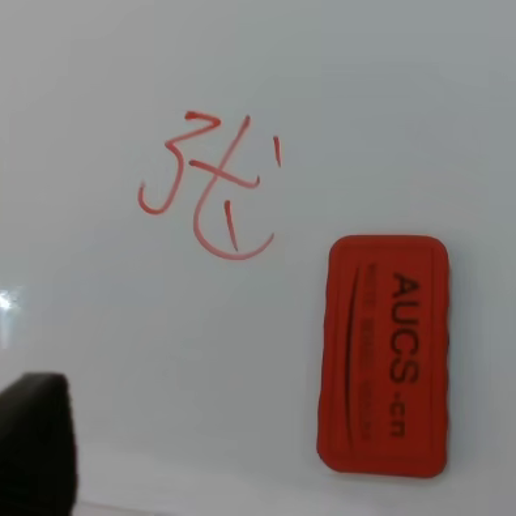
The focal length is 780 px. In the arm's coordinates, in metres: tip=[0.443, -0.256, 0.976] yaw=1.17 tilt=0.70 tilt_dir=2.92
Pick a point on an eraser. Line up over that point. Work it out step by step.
Eraser: at (383, 414)
Where the gripper would land: (409, 432)
Error right in the image ≈ -0.011 m
Error up in the image ≈ 0.007 m
Image right, in the arm's axes = (cos(yaw), sin(yaw)) = (cos(1.17), sin(1.17)) = (0.390, 0.921)
Image up, in the arm's axes = (-sin(yaw), cos(yaw)) = (-0.921, 0.390)
Move = error right × image right + error up × image up = -0.011 × (0.390, 0.921) + 0.007 × (-0.921, 0.390) = (-0.011, -0.007) m
Goal = tip + move = (0.443, -0.256) + (-0.011, -0.007) = (0.432, -0.263) m
Length of the move = √((-0.011)² + (-0.007)²) = 0.013 m
Lined up before moving (within 0.02 m)? 0.013 < 0.02, so yes
